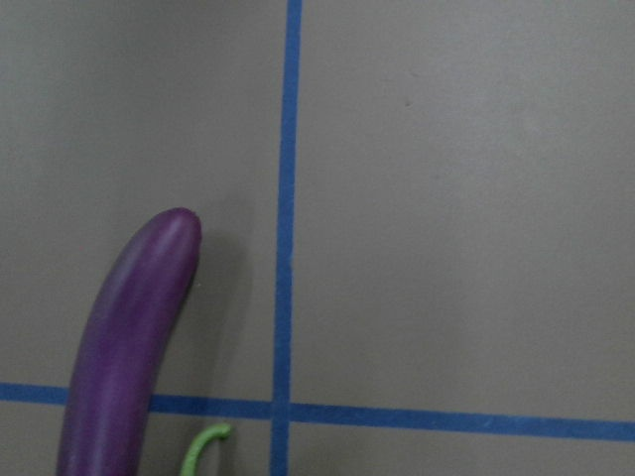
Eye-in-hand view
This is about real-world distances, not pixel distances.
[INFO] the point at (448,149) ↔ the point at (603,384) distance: 15 cm
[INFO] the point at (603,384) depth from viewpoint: 24 cm
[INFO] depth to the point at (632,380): 24 cm
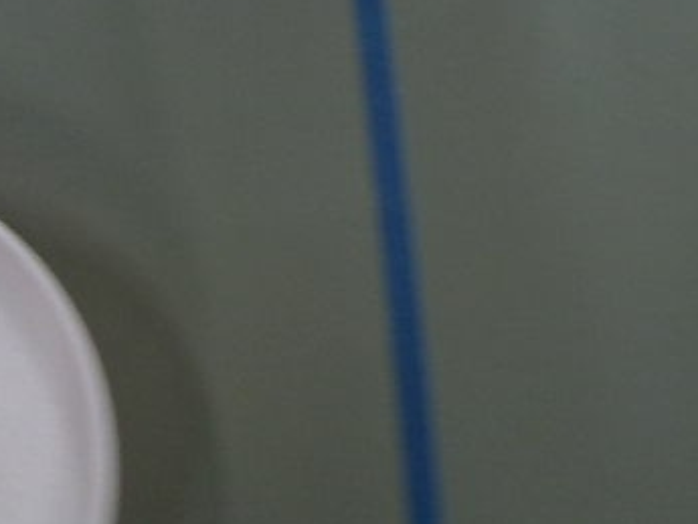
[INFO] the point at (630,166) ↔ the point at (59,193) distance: 17 cm
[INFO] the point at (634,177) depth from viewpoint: 28 cm
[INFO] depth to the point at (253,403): 28 cm
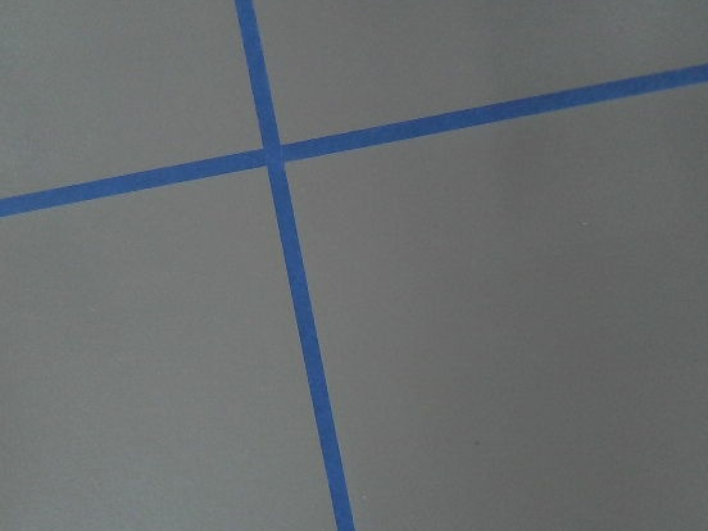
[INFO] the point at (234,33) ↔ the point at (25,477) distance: 28 cm
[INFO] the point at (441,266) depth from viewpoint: 33 cm
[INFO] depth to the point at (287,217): 33 cm
